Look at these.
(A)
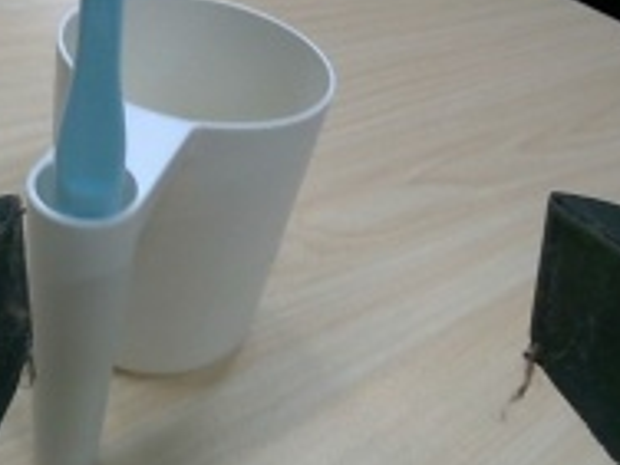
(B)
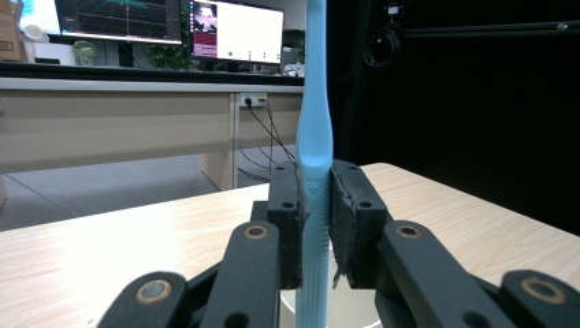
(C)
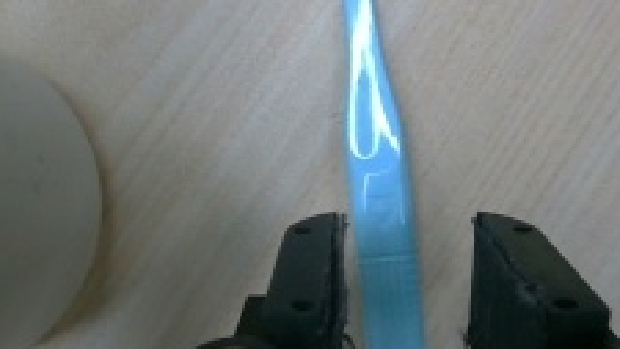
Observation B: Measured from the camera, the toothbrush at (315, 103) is 9.1 cm away.
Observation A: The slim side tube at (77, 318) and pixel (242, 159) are 5.4 cm apart.
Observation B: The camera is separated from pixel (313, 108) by 9.1 cm.
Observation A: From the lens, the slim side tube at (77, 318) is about 14.3 cm away.
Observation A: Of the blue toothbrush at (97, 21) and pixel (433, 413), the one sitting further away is pixel (433, 413).
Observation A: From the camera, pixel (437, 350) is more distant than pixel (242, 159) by 9.6 cm.
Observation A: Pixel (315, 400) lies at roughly 23.4 cm from the camera.
